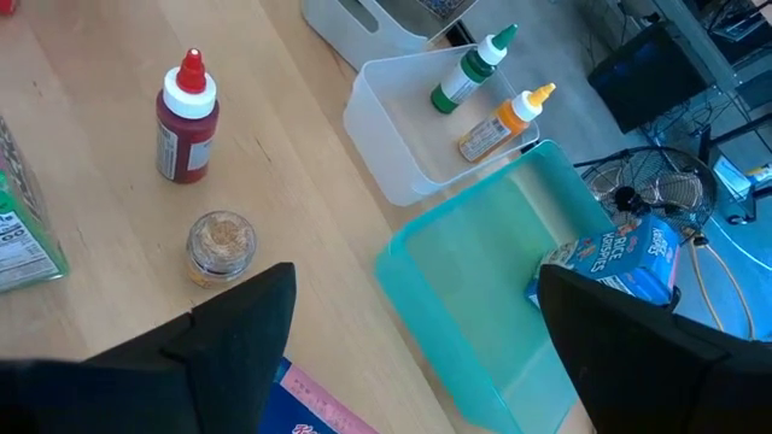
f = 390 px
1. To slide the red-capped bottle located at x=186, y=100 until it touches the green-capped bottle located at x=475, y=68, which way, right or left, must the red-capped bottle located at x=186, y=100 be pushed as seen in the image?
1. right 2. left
1
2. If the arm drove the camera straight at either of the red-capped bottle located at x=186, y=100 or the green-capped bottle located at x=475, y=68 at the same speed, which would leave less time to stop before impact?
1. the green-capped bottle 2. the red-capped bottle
2
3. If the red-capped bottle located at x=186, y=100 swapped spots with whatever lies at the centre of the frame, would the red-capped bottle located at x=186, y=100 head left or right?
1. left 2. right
2
